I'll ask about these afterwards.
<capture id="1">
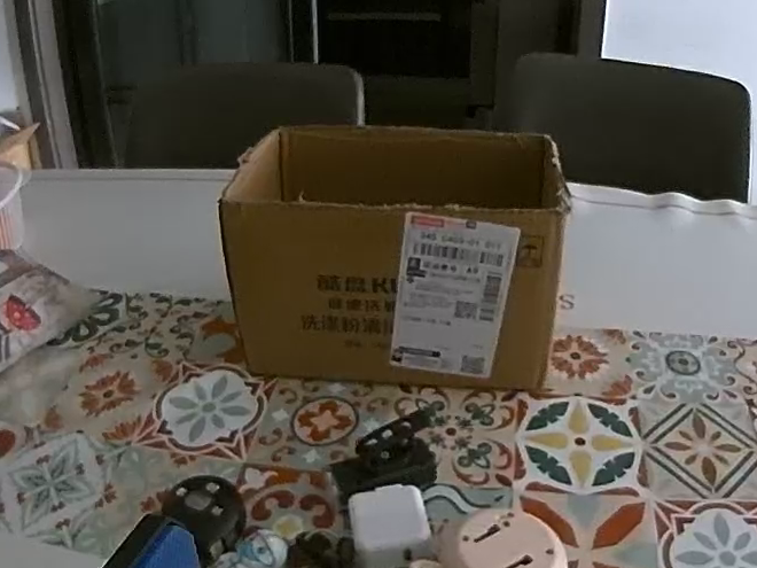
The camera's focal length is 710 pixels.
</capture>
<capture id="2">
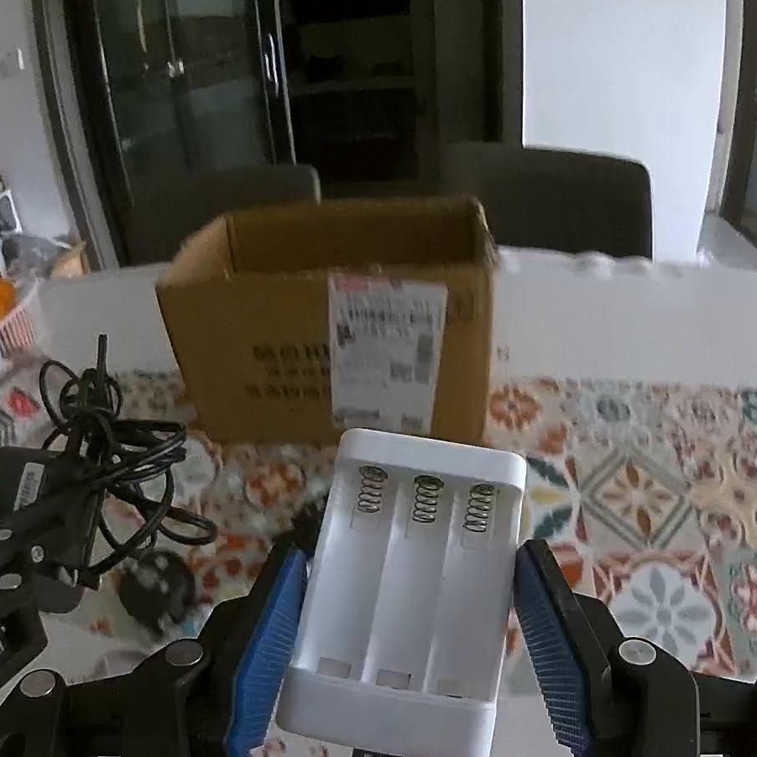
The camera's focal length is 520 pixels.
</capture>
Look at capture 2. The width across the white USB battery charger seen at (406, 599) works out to 5 centimetres.
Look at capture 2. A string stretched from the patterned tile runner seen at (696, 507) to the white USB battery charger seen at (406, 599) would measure 32 centimetres.
